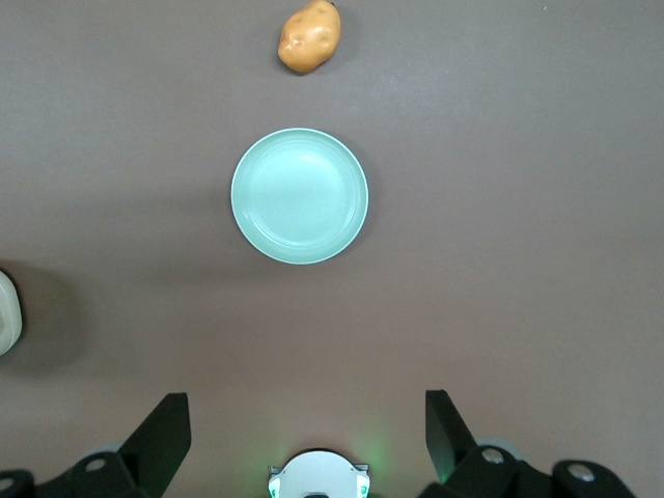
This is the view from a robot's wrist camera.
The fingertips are 467 millimeters off the tabletop.
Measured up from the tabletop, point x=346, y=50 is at 0 millimeters.
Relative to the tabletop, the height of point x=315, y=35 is 51 millimeters.
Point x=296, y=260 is 19 millimeters above the tabletop.
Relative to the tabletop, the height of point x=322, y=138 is 17 millimeters.
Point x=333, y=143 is 18 millimeters above the tabletop.
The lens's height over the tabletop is 601 millimeters.
